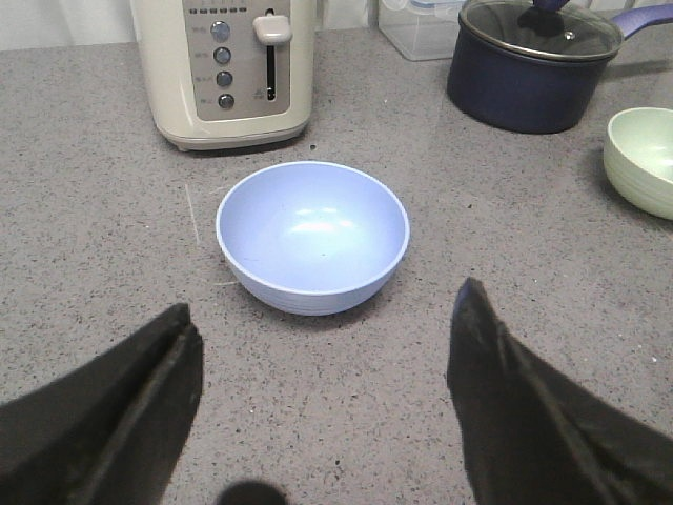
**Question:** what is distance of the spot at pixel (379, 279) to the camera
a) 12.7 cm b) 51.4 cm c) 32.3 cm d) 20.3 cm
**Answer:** c) 32.3 cm

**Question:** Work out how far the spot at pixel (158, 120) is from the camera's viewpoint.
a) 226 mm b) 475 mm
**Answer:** b) 475 mm

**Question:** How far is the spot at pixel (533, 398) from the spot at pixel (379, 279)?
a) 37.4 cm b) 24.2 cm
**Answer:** b) 24.2 cm

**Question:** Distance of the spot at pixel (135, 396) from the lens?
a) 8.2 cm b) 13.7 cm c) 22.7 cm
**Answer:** a) 8.2 cm

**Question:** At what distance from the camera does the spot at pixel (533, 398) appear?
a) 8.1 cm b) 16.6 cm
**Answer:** a) 8.1 cm

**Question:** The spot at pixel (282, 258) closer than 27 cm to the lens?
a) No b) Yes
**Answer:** a) No

